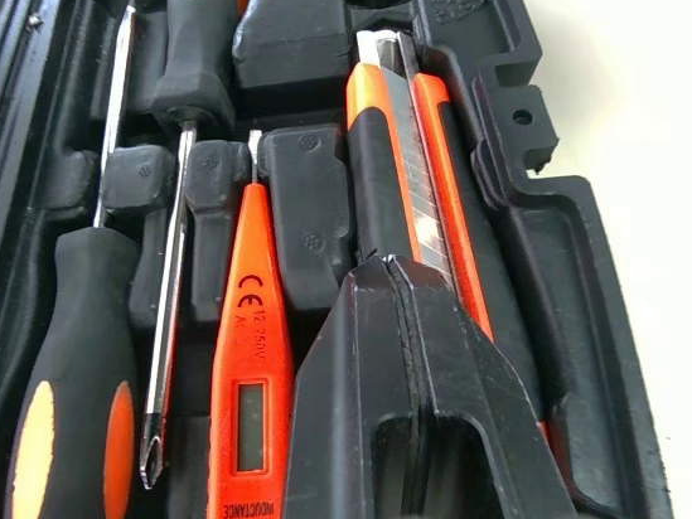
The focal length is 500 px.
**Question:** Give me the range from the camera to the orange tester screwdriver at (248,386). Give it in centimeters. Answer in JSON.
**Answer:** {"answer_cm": 10.6}

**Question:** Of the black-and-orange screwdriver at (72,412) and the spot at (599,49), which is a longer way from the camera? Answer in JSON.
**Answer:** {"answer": "spot at (599,49)"}

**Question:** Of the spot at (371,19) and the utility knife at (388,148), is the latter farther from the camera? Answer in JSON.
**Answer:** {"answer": false}

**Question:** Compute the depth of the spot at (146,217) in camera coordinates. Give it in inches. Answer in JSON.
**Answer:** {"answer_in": 5.1}

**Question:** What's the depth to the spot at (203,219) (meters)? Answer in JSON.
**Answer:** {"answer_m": 0.125}

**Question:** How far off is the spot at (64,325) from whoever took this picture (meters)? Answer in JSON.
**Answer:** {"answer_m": 0.114}

